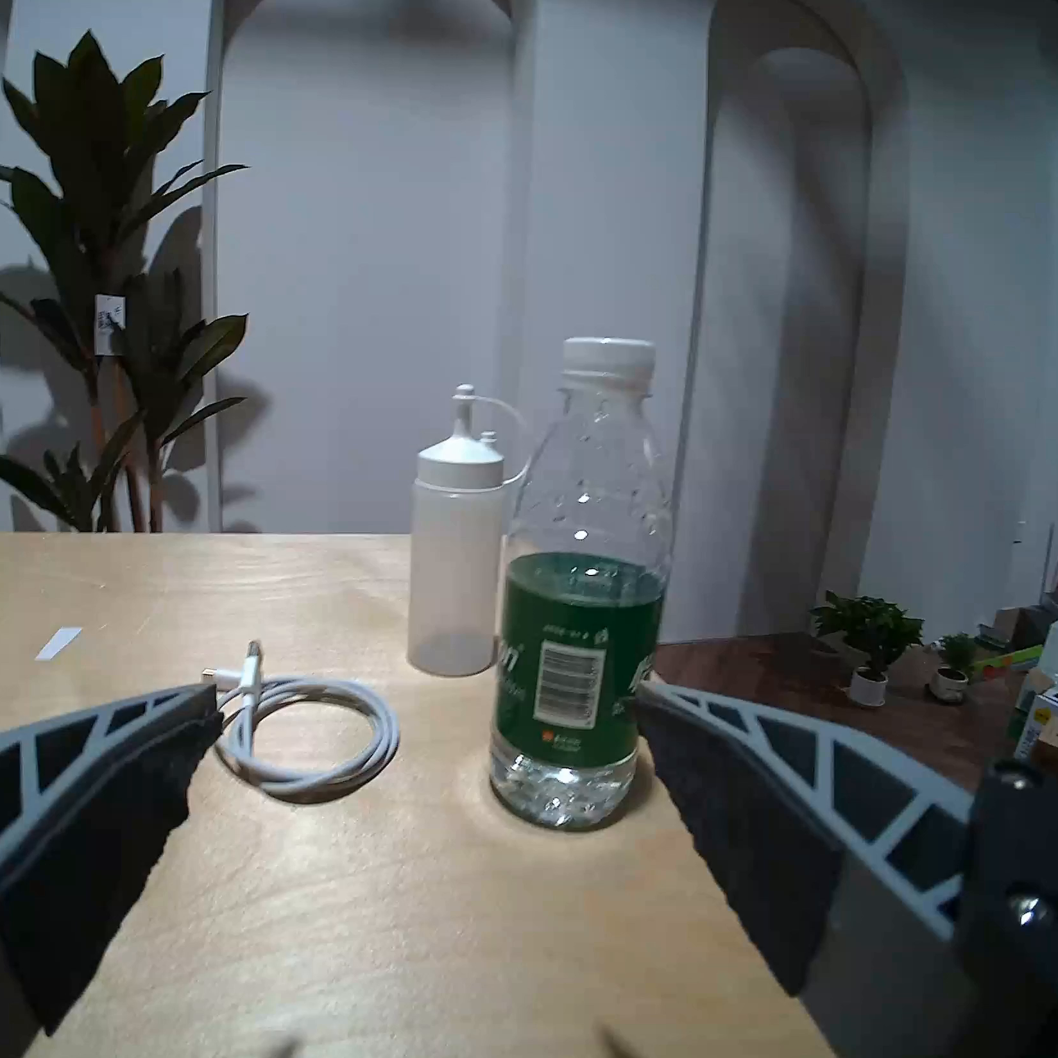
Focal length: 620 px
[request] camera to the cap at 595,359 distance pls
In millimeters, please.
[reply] 209 mm.
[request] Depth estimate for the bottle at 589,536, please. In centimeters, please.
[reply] 21.5 cm.
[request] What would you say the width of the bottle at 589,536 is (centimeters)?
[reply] 5.7 cm.
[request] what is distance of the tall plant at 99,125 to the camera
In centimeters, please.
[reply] 107.0 cm.
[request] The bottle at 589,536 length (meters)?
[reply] 0.184 m.
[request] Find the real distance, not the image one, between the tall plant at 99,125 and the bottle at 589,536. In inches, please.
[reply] 52.5 in.
